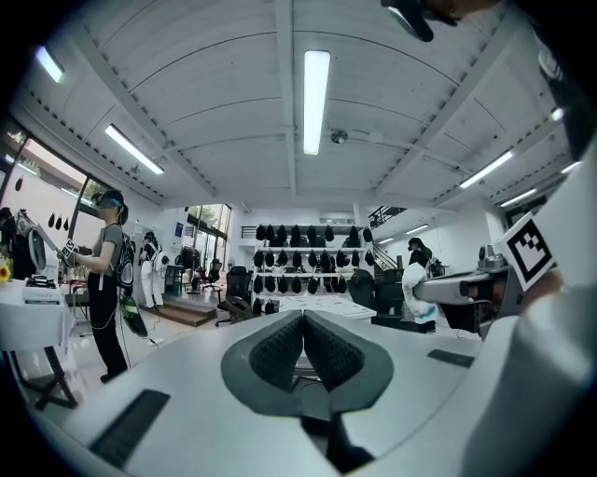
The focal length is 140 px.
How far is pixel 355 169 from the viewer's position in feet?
7.71

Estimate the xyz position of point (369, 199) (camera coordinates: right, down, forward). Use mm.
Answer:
(1592, -940, 3006)

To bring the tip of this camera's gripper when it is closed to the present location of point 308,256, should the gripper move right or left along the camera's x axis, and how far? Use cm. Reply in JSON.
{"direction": "right", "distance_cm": 11.3}

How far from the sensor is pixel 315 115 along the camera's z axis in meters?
1.12

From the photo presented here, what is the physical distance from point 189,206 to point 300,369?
13.377 feet

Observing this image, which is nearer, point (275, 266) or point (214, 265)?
point (275, 266)

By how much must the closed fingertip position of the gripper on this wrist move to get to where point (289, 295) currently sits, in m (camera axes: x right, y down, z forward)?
(-0.182, 0.807, 1.984)

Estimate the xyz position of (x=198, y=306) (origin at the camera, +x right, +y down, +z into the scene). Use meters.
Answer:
(-2.167, 1.411, 2.434)

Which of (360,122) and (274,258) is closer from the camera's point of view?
(360,122)

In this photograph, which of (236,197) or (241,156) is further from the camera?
(236,197)

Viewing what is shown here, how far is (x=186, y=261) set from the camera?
3759mm

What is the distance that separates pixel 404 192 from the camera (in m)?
2.89

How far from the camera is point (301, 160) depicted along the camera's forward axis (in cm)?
221.6

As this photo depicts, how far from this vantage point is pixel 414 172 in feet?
7.15

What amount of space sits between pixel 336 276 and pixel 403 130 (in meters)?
2.41

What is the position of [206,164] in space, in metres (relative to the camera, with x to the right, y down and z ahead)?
(-1.733, -1.403, 2.130)

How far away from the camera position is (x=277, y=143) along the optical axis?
1837 millimetres

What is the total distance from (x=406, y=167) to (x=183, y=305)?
5.01 m

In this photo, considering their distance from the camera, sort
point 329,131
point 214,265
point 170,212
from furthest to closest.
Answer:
1. point 214,265
2. point 170,212
3. point 329,131

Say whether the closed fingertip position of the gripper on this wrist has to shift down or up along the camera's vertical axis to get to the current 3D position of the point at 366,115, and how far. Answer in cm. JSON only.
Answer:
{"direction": "up", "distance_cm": 160.6}

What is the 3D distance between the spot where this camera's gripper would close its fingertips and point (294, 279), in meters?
2.08

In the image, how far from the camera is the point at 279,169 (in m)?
2.43

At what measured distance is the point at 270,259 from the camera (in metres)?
2.16

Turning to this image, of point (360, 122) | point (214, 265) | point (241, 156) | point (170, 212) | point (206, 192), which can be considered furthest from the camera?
point (214, 265)

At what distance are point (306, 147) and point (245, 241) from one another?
4.33m

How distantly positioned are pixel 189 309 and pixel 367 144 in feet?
14.17

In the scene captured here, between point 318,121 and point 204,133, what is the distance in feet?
5.31
